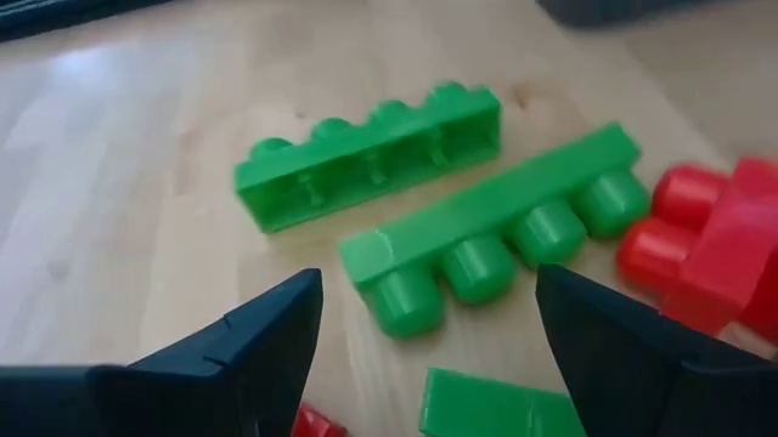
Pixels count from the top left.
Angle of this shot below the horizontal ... 56°
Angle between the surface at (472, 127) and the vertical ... 5°
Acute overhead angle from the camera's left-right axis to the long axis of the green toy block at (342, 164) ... 17°
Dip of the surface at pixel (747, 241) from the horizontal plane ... 5°
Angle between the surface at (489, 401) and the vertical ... 87°
